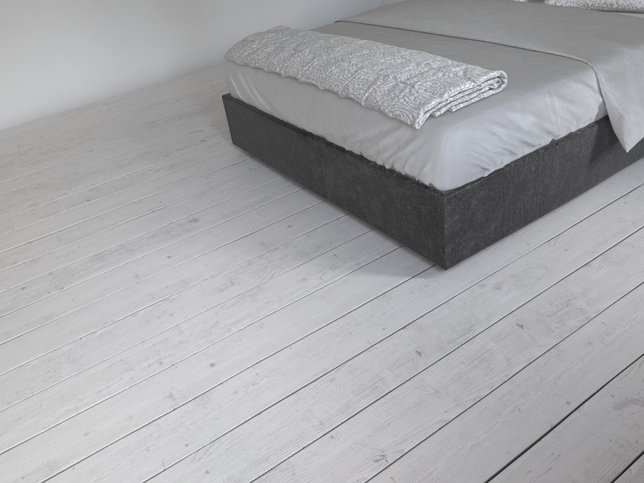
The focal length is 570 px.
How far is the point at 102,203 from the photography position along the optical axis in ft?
9.22

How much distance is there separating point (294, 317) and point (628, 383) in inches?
38.6

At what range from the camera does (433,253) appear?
76.1 inches

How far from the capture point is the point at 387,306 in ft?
6.10

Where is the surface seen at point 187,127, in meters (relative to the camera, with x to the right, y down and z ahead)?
(-0.84, -0.72, 3.56)

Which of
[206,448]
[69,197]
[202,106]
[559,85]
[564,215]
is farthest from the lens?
[202,106]

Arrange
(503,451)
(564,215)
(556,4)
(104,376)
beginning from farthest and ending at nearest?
(556,4), (564,215), (104,376), (503,451)

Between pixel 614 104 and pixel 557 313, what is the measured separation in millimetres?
821

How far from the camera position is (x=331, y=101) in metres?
2.12

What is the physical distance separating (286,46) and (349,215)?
0.81m

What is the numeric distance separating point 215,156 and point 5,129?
1.93 m

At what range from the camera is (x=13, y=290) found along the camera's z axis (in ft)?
7.36

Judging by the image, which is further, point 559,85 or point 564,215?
point 564,215

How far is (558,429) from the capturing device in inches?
54.6

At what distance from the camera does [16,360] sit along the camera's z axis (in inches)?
74.0

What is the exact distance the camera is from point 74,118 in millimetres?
4026

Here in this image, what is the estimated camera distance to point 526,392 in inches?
58.9

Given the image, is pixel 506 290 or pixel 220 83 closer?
pixel 506 290

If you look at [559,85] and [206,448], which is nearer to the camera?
[206,448]

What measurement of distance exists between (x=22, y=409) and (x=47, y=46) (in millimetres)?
3203

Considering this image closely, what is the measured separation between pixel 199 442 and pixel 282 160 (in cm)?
148

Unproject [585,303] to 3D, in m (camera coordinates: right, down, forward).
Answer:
(0.81, 0.19, 1.75)

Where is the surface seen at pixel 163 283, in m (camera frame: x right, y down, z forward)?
(-0.60, 0.16, 2.14)
